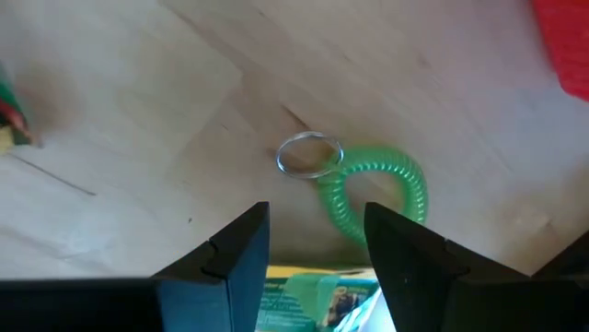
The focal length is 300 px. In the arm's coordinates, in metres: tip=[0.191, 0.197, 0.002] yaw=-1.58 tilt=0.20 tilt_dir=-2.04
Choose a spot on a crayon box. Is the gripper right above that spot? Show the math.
Crayon box: pixel (317, 297)
Going straight down, the gripper lands at: (311, 192)
Gap right in the picture ≈ 0.001 m
Gap up in the picture ≈ -0.046 m
Picture right, in the arm's axes = (cos(yaw), sin(yaw)) = (cos(-1.58), sin(-1.58)) = (-0.009, -1.000)
Picture up, in the arm's axes = (-sin(yaw), cos(yaw)) = (1.000, -0.009)
Move = gap right × picture right + gap up × picture up = 0.001 × (-0.009, -1.000) + (-0.046) × (1.000, -0.009) = (-0.046, -0.001) m
Target = tip + move = (0.191, 0.197) + (-0.046, -0.001) = (0.145, 0.196) m
Distance to move = √((-0.046)² + (-0.001)²) = 0.046 m
Lined up (within 0.02 m)? 0.046 ≥ 0.02, so no
